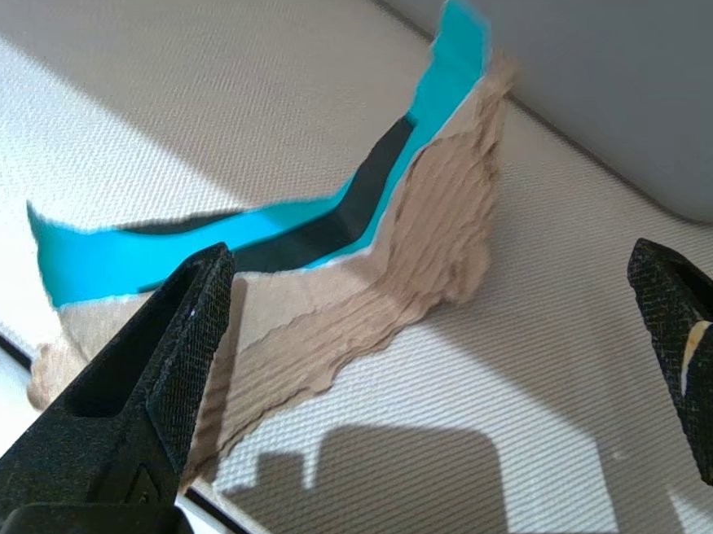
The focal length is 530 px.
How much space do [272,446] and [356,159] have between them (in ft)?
0.295

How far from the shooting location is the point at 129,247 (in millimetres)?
135

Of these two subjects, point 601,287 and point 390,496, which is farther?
point 601,287

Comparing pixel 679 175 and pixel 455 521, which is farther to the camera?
pixel 679 175

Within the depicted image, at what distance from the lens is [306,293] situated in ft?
0.451

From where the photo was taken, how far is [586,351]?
0.451ft

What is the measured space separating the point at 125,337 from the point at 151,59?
0.396 feet

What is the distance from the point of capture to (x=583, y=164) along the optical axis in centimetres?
18.0

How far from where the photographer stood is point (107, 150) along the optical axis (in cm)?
15.0

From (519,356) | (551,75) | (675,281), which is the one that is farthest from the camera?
(551,75)

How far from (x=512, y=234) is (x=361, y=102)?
0.227ft

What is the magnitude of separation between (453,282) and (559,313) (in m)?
0.034

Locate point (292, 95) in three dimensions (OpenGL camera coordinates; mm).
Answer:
(-21, 57, -176)

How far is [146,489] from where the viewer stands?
0.250ft

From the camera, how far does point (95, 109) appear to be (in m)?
0.157

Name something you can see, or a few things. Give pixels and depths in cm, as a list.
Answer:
- scrap (354, 287): 13.9 cm

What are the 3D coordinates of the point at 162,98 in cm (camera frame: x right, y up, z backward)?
(-5.9, 5.2, -16.5)

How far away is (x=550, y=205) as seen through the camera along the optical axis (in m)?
0.166
